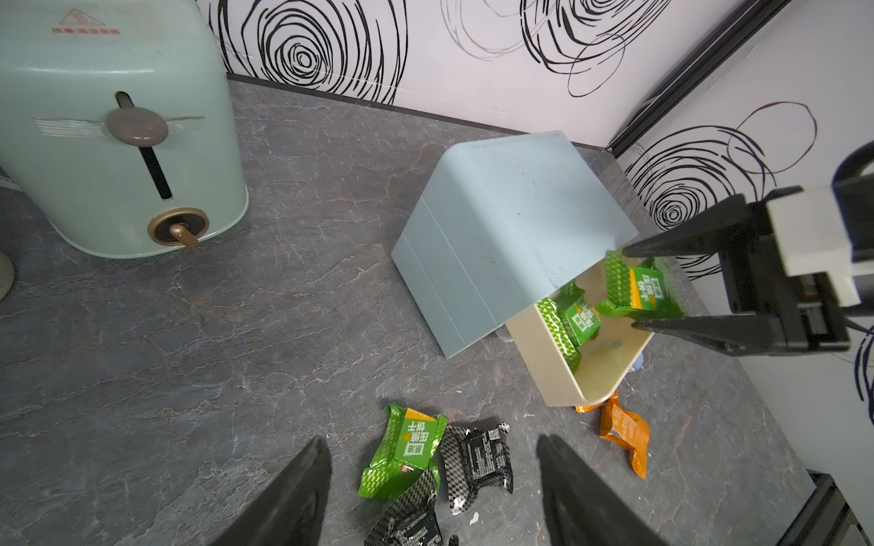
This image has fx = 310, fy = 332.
- To bring the green cookie packet at 638,296 to the middle of the view, should the viewport pan left or right?
- Right
- Which of the black checkered cookie packet at 475,452 or the mint-green toaster would a ball rolled straight from the camera at constant speed take longer to hit, if aimed at each in turn?
- The black checkered cookie packet
- Turning the photo upside down by flipping it top to bottom, on which side would the mint-green toaster appear, right or left?
- Left
- Which of the mint-green toaster or the black checkered cookie packet at 475,452 could a straight wire from the camera reach only using the longer length?
- The black checkered cookie packet
- Moving sideways, through which edge could the mint-green toaster leave the frame after the shorter trip: right or left?
- Left
- If someone meant to list the green cookie packet at 638,296 and the black checkered cookie packet at 475,452 from right to left but mistakenly went left to right, which would they name first, the green cookie packet at 638,296 or the black checkered cookie packet at 475,452?
- The black checkered cookie packet
